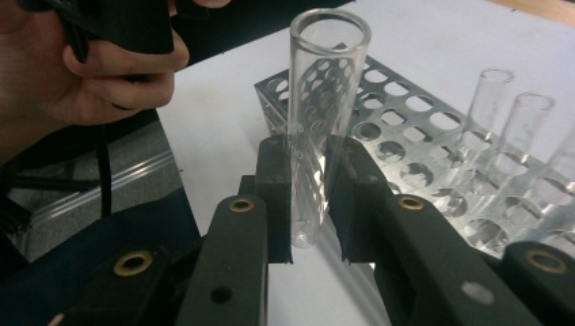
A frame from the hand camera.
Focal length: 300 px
Q: distance between the surface at column 216, row 114 and the surface at column 389, row 116? In the real scene, the surface at column 216, row 114 and the surface at column 389, row 116 are separated by 22.4 cm, point to point.
Say which is nearer to the lens: the surface at column 189, row 110 or the surface at column 213, row 181. Of the surface at column 189, row 110 and the surface at column 213, row 181, the shallower in depth is the surface at column 213, row 181.
Report the depth value at the surface at column 469, row 177. The camera depth at the surface at column 469, row 177 is 16.6 cm.
